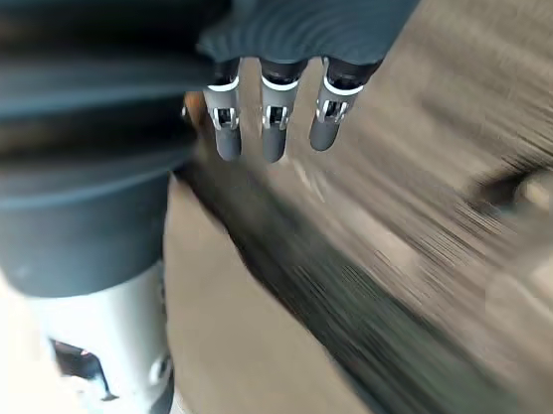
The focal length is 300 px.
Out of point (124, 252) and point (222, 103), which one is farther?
point (222, 103)

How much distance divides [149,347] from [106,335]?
0.031 metres

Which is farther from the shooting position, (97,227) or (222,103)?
(222,103)

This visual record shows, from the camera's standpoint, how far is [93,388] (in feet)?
0.350

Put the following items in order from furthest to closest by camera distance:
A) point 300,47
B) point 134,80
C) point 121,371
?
point 121,371, point 300,47, point 134,80

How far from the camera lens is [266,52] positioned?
0.228ft

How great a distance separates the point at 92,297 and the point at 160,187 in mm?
38

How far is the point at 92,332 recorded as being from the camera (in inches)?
3.28

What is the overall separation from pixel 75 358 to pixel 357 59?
12.8 cm

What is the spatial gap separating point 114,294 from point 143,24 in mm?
67

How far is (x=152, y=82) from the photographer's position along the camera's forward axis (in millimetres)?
52

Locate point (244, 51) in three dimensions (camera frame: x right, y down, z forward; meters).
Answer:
(-0.007, -0.034, 0.068)

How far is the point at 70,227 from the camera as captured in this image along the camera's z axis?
6.3 cm

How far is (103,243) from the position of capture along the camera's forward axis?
0.228 ft

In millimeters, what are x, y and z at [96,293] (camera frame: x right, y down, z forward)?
(-49, 24, 78)

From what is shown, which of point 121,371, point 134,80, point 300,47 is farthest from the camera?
point 121,371

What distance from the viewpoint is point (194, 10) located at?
0.169 feet

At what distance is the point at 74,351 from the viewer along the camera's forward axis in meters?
0.092

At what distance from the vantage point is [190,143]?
0.066 meters

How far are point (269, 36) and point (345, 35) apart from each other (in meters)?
0.018

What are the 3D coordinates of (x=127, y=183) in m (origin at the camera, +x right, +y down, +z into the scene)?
(-0.031, -0.005, 0.061)

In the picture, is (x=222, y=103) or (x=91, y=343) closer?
(x=91, y=343)

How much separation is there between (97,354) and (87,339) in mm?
16
